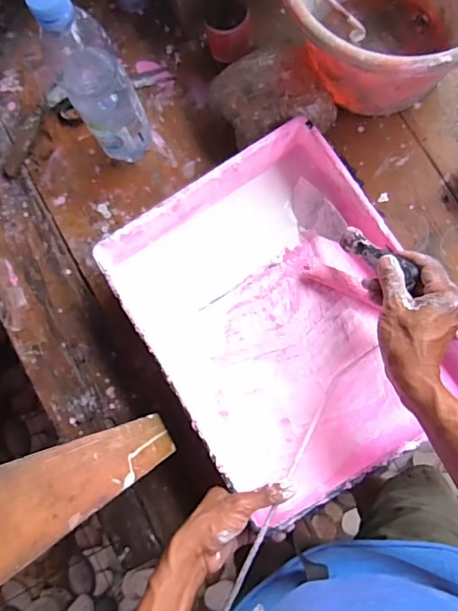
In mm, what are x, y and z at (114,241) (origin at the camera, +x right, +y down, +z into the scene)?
(-127, -71, 549)

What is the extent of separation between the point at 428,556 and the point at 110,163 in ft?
1.914

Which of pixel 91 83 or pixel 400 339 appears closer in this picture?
pixel 400 339

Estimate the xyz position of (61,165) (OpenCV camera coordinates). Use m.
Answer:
(-0.220, -0.183, 0.653)

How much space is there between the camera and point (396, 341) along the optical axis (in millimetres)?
410

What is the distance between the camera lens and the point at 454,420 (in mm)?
377

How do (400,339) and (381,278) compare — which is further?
(381,278)

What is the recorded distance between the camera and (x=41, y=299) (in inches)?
24.75

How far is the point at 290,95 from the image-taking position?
55.1cm

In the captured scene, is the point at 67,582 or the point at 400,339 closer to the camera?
the point at 400,339

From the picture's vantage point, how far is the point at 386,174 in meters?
0.604

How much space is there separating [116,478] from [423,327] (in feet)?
0.876

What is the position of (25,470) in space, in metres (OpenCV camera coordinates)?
(-0.102, 0.083, 0.243)

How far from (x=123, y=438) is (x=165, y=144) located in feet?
1.309

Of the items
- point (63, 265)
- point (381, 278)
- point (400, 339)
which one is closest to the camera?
point (400, 339)

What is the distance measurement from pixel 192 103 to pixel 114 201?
0.164 meters

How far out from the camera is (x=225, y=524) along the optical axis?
444 millimetres

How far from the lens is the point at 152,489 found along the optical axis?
57.6cm

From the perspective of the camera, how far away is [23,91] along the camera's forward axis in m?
0.675

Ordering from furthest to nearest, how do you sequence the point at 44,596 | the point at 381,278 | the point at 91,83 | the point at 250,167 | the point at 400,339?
the point at 44,596 > the point at 250,167 > the point at 91,83 > the point at 381,278 > the point at 400,339

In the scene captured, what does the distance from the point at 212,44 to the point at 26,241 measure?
340 millimetres

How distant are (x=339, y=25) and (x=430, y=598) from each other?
2.054 feet

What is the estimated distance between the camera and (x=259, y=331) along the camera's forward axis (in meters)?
0.552
